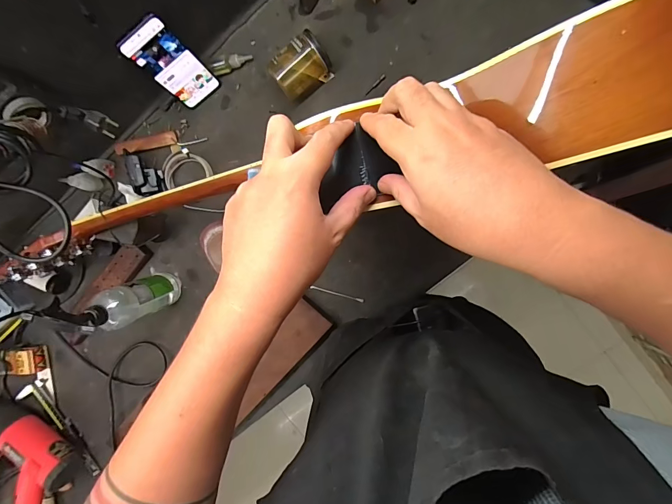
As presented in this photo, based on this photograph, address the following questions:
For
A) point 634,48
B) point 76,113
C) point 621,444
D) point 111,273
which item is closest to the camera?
point 621,444

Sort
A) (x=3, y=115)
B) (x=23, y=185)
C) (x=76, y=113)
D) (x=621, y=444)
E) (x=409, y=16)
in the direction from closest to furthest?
(x=621, y=444)
(x=23, y=185)
(x=3, y=115)
(x=76, y=113)
(x=409, y=16)

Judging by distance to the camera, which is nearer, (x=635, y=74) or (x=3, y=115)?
(x=635, y=74)

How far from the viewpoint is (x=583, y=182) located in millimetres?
943

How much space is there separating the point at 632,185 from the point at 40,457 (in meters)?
1.423

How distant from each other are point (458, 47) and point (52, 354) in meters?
0.984

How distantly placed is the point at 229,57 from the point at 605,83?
0.558 m

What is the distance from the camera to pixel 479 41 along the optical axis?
1.877 feet

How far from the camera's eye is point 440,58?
1.935 feet

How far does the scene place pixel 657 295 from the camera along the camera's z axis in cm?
20.7

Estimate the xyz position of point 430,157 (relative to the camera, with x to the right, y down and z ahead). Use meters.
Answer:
(0.064, -0.065, 0.236)

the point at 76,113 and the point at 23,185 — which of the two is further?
the point at 76,113

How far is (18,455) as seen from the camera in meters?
0.660

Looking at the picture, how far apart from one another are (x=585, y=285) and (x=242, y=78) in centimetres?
61.9

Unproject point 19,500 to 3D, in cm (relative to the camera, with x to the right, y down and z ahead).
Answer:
(-61.8, 48.4, 67.5)

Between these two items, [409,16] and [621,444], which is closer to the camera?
[621,444]

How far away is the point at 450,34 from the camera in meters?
0.584

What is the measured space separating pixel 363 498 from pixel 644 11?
0.373m

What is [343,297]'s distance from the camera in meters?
0.654

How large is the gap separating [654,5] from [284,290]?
1.068 feet

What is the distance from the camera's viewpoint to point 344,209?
0.301 meters

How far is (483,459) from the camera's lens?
0.512 feet

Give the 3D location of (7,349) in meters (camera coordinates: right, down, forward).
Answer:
(-0.667, 0.198, 0.703)
